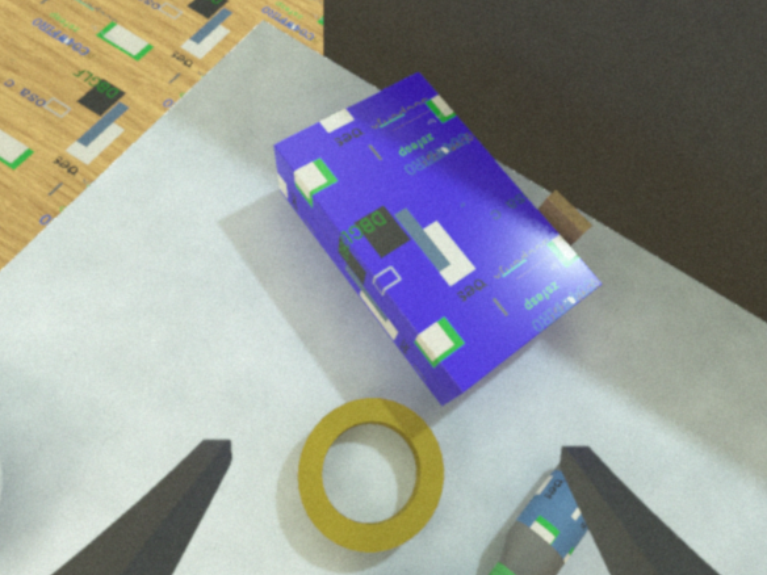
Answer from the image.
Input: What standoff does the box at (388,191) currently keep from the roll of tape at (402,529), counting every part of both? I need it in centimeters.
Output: 2.5
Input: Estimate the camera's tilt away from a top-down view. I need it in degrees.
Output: 22
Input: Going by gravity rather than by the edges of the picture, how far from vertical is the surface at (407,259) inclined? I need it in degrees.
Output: 90
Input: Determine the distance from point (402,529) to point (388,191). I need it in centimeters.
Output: 26.4
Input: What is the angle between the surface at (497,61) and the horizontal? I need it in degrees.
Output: 90
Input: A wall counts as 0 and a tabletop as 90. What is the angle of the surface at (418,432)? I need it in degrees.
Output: 90
